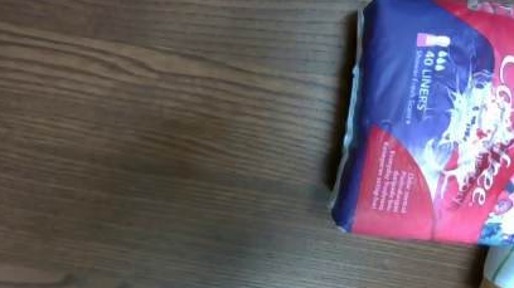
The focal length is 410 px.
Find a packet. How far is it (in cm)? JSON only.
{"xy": [474, 66], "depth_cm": 20.8}
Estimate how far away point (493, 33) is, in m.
0.207
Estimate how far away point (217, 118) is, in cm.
26.8
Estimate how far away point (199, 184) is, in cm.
27.9
